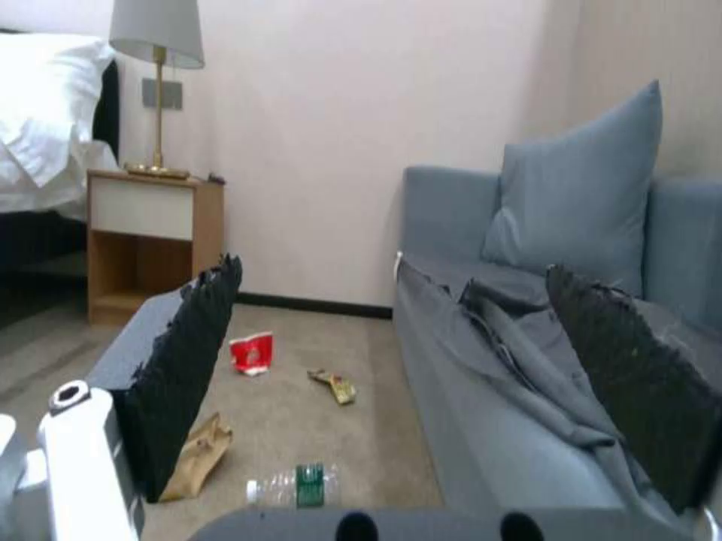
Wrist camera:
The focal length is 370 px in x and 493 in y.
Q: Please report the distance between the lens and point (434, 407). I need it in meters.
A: 0.80 m
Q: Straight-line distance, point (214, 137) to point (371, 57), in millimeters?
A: 784 mm
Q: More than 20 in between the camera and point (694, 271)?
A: Yes
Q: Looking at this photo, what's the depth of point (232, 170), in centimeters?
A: 174 cm
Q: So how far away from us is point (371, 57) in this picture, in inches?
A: 67 in
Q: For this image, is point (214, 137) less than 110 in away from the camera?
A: Yes
